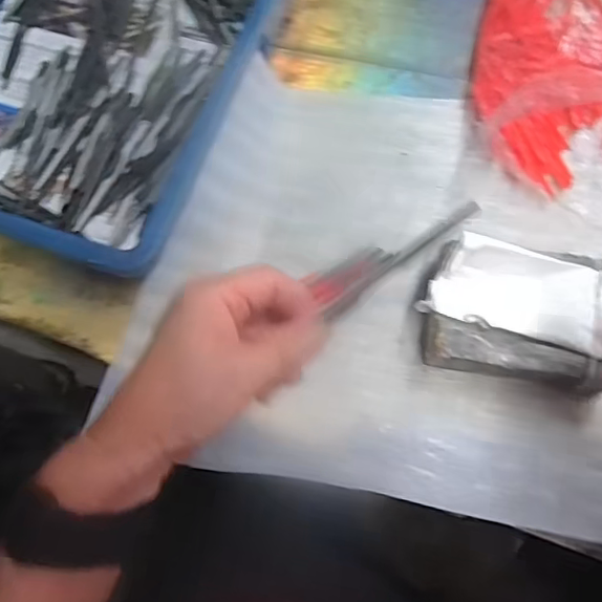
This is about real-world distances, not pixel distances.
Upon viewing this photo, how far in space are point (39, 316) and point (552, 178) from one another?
0.390 meters

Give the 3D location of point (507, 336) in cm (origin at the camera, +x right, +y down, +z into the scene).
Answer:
(12.9, 1.9, 37.5)

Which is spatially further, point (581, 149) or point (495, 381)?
point (581, 149)

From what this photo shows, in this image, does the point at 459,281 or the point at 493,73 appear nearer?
the point at 459,281

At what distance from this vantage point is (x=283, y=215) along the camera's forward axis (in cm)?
45.8

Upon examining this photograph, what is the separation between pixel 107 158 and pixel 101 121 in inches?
1.70

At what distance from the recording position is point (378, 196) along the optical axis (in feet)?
1.501

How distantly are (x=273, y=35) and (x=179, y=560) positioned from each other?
419mm

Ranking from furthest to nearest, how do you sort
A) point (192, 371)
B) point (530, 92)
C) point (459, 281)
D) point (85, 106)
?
point (85, 106), point (530, 92), point (459, 281), point (192, 371)

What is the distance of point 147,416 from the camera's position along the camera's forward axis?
0.841ft

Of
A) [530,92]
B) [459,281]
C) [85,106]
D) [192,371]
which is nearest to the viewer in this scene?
[192,371]

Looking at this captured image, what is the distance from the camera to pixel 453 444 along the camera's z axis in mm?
391

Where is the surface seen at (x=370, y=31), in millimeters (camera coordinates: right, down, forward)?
(61, -236, 501)

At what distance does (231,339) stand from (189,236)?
155 mm

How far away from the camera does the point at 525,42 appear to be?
462 mm

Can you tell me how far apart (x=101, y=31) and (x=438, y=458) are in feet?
1.469

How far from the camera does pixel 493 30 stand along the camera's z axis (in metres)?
0.476

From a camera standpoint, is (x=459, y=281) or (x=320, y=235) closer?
(x=459, y=281)

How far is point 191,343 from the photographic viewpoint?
0.260m

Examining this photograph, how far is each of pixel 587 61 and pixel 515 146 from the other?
0.250 ft

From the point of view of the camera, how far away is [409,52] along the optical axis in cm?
48.8

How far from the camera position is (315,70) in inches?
19.33

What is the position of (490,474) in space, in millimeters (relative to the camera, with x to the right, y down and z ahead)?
(118, 105, 382)
